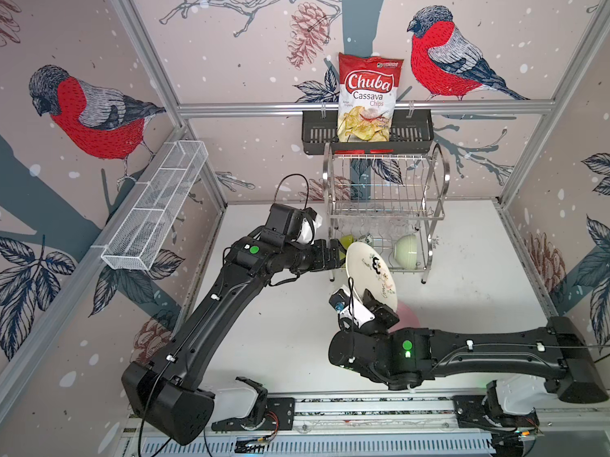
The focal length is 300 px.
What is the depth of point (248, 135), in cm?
104.6
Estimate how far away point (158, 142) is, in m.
0.909
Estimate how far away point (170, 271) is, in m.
0.941
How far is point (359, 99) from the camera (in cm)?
85.6
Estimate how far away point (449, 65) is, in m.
0.885
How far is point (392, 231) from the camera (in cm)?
101.6
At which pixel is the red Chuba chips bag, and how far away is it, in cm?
(369, 87), 84.4 cm
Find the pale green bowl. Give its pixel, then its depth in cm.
(406, 250), 90.5 cm
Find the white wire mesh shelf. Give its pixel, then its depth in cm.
(142, 226), 74.8 cm
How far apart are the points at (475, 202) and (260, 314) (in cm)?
93.5
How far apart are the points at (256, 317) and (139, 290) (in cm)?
32.4
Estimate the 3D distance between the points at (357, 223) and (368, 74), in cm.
47.4
